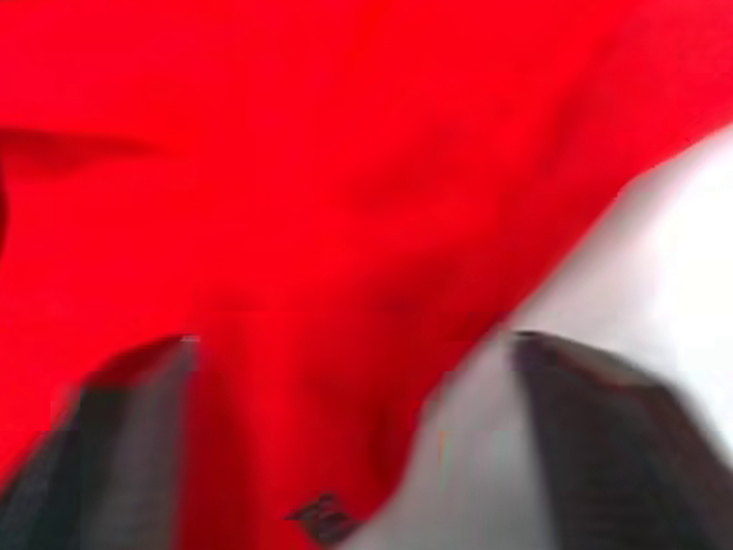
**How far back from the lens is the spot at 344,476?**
3.9 inches

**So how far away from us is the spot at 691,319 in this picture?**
4.1 inches

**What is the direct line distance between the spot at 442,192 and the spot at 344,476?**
1.6 inches

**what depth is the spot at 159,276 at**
4.4 inches

